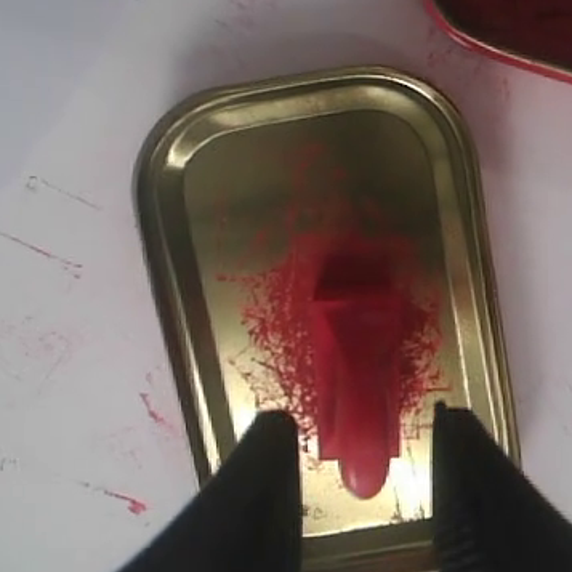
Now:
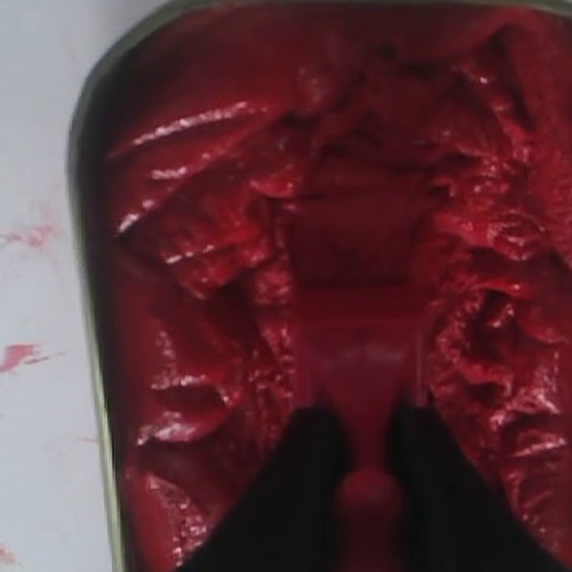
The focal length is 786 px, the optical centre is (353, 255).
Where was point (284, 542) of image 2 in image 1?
on the gripper
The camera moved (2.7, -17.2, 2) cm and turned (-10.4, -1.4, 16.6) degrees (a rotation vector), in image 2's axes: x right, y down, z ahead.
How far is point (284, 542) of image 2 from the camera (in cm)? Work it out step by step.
Same point in image 1: it moves with the camera, so can't triangulate
Depth by eye ≈ 8.0 cm
